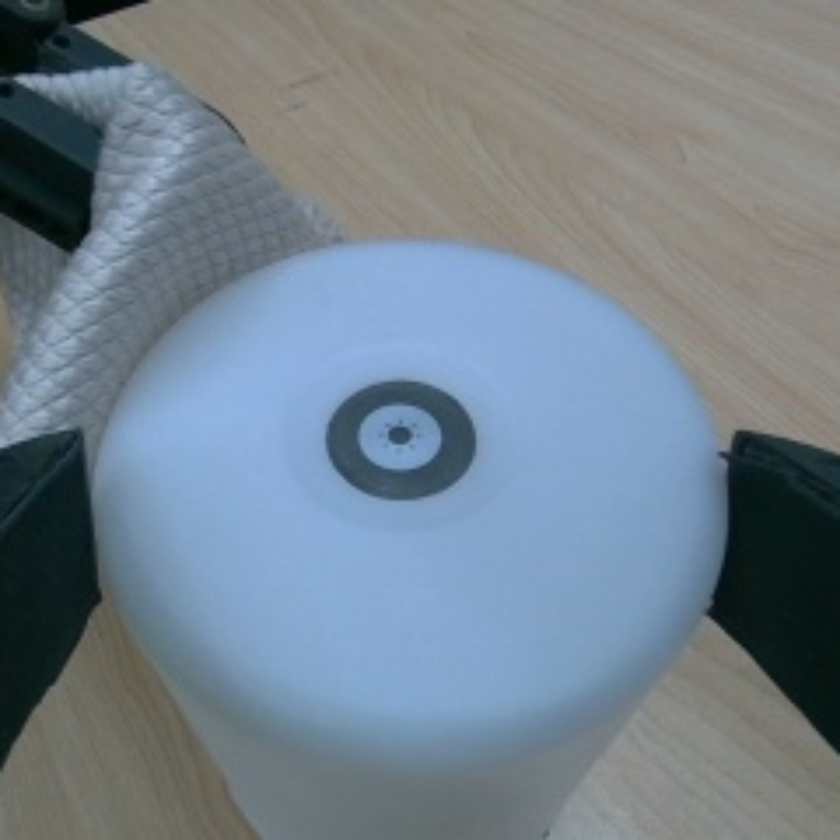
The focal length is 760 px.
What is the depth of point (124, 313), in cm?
10.9
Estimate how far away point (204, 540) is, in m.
0.082
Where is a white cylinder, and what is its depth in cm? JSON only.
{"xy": [407, 491], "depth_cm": 8.4}
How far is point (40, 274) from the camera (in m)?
0.134
